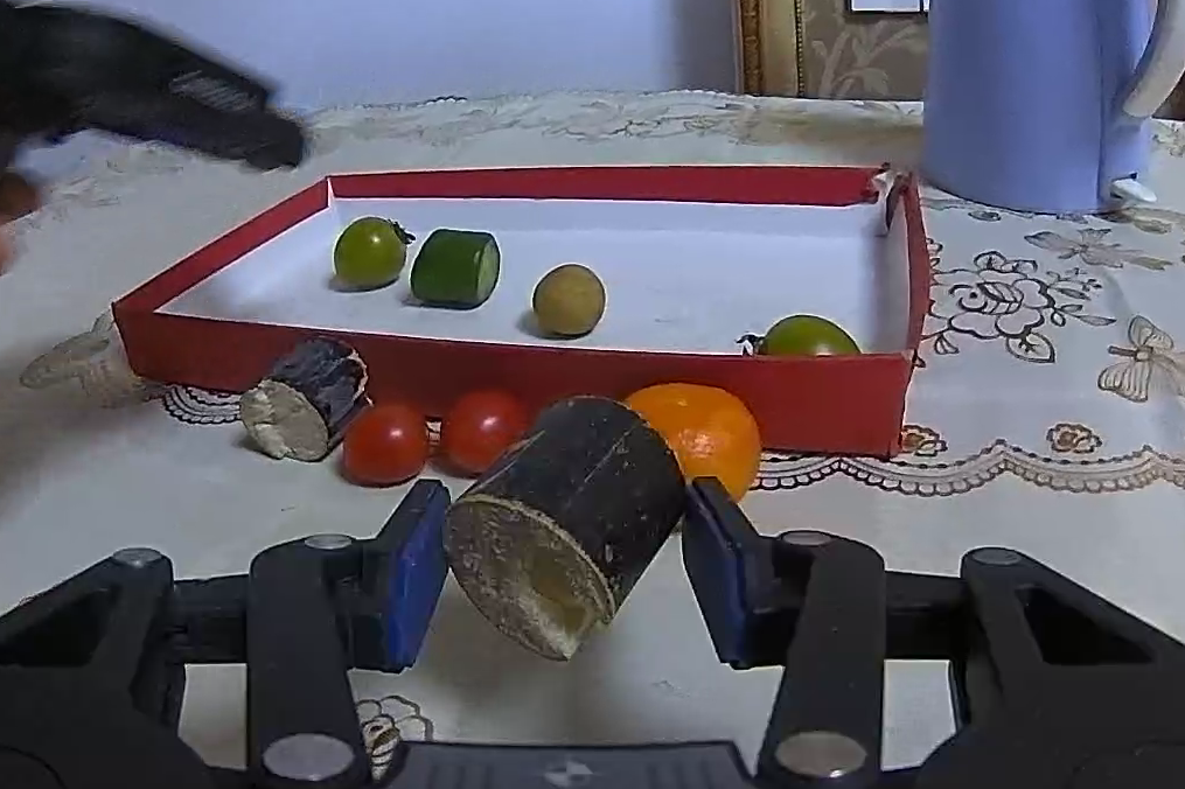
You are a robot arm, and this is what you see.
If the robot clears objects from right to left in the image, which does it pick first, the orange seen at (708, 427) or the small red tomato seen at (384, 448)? The orange
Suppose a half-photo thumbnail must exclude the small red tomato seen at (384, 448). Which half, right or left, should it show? Right
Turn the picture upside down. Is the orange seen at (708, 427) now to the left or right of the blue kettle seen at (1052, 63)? Right
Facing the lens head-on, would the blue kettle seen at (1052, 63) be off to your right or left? Left
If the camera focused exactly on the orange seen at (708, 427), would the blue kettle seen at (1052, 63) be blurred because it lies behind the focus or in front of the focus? Behind the focus
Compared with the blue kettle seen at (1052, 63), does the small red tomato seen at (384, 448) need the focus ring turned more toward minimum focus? Yes
